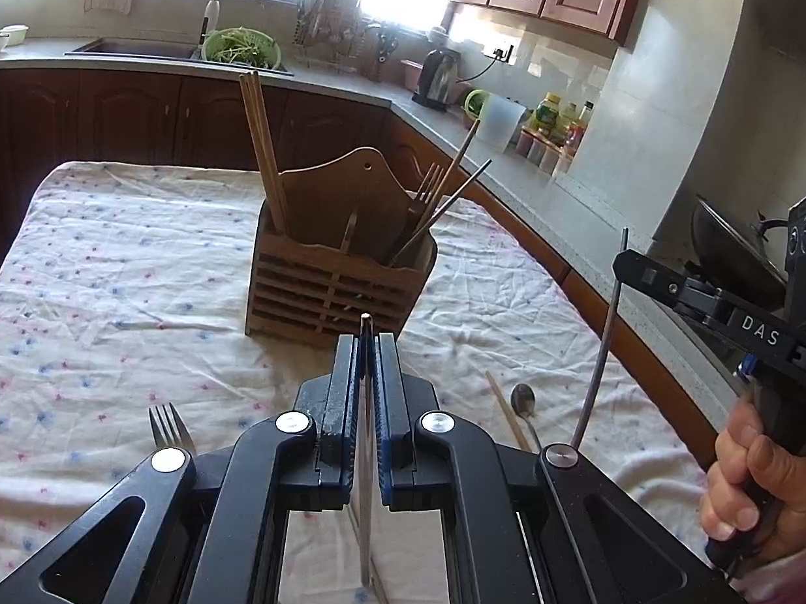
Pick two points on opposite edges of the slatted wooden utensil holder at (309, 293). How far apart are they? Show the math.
True size ~ 14.7 cm
Edges: (252, 266), (418, 299)
Size in the image = sqrt((418 - 252)**2 + (299 - 266)**2) = 169 px
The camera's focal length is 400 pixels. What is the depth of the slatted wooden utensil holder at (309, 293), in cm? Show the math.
Depth = focal length * true size / size in the image = 400 * 14.7 / 169 = 34.8 cm
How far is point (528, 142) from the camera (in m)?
1.228
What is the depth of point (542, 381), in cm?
43.1
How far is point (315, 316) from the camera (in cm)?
36.5
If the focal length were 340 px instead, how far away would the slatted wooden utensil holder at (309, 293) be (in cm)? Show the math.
Depth = focal length * true size / size in the image = 340 * 14.7 / 169 = 29.6 cm
